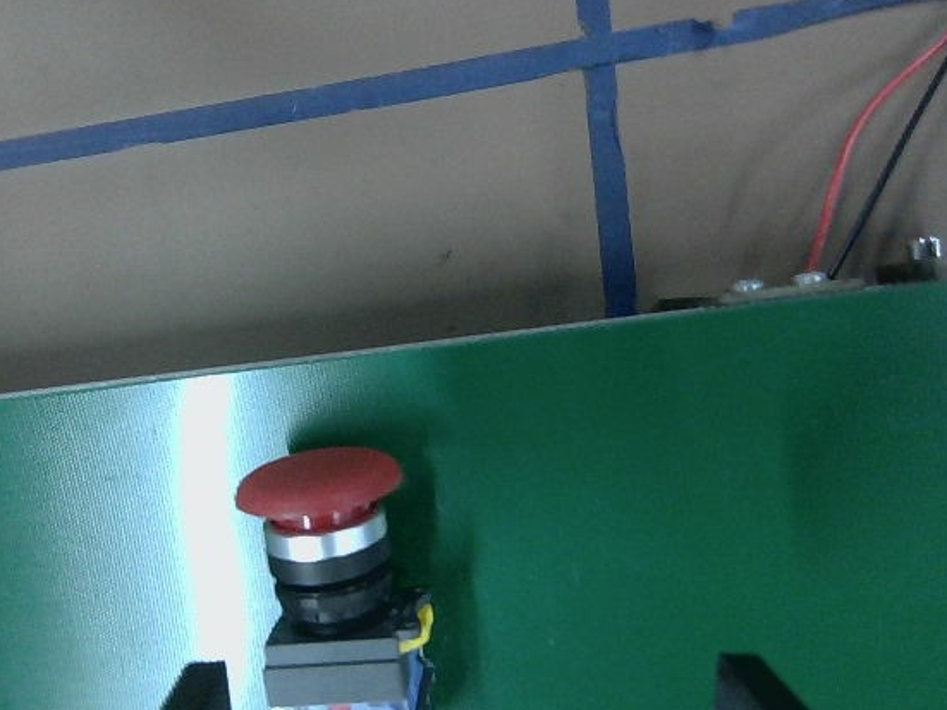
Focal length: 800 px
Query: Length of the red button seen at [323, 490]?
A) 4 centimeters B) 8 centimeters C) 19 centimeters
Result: A) 4 centimeters
